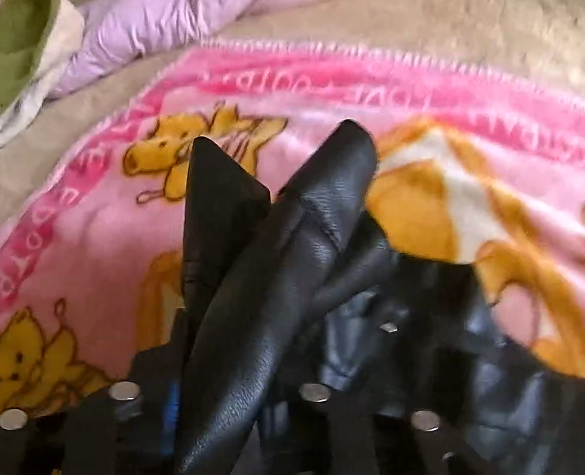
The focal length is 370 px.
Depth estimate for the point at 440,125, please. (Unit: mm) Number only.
423
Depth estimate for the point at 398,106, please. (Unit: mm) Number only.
458
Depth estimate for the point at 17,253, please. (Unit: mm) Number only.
394
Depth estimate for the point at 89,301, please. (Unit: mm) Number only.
333
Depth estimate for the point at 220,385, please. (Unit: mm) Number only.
87
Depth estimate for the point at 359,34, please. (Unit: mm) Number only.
636
